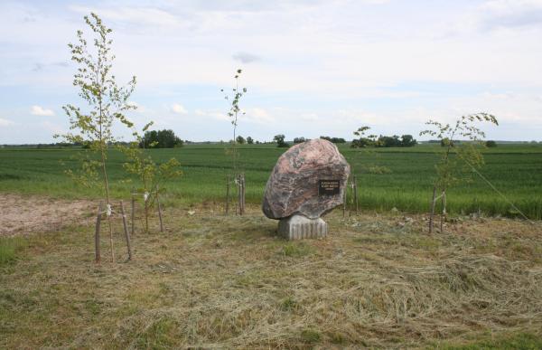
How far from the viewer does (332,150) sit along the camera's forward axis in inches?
430

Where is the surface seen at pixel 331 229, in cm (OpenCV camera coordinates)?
(160, 144, 1208)

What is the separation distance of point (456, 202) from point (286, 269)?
890cm

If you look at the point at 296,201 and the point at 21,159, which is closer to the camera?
the point at 296,201

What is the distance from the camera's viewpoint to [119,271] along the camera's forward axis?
8609 millimetres

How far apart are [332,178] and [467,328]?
491 centimetres

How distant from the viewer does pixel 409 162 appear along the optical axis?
1442 inches

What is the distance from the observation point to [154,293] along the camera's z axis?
752cm

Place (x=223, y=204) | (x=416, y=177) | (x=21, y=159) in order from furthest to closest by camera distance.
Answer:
1. (x=21, y=159)
2. (x=416, y=177)
3. (x=223, y=204)

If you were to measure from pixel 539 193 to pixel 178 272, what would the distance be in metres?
14.0

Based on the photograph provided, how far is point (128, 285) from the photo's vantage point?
7914mm

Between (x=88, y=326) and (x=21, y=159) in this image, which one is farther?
(x=21, y=159)

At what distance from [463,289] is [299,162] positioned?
14.4 feet

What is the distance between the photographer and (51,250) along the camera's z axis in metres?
10.6

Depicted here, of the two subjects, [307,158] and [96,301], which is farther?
[307,158]

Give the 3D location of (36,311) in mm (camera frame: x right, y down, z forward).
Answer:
(-3614, 2103, 7008)

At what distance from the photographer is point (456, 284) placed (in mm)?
7957

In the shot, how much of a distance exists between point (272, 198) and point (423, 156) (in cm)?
3655

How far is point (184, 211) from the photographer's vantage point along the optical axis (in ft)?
51.4

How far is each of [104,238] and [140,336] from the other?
19.8ft

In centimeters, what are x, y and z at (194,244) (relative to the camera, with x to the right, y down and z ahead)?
(-179, 163, 1065)

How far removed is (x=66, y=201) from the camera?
17781mm

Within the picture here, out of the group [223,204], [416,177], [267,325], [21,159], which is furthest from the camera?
[21,159]
